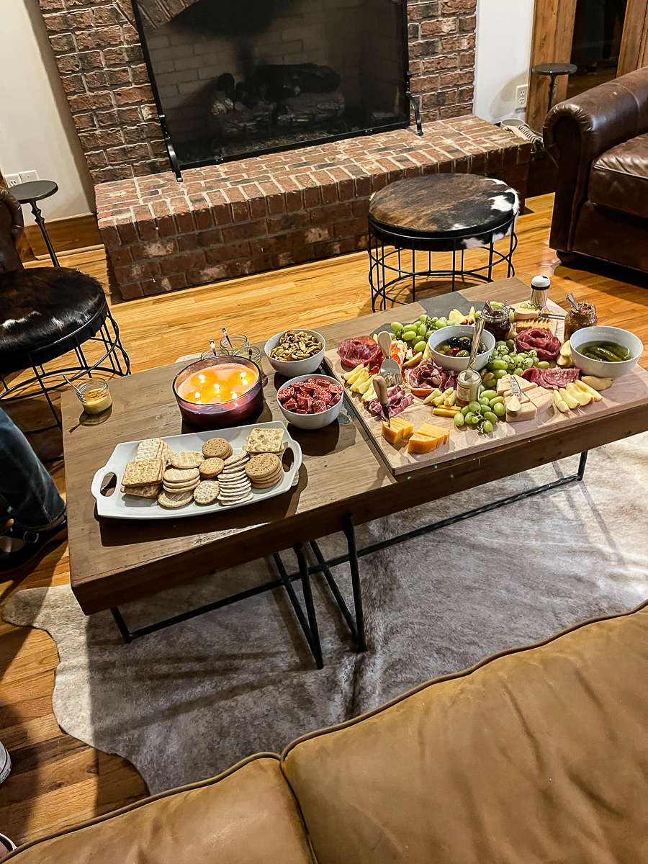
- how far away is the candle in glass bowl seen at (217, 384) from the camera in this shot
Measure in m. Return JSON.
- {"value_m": 1.76}
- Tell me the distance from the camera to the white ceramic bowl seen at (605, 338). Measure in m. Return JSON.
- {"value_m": 1.75}
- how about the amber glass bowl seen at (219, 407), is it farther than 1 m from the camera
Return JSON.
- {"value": true}
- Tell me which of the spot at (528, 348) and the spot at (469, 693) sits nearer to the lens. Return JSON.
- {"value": "spot at (469, 693)"}
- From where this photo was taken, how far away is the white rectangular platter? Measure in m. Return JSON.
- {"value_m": 1.68}
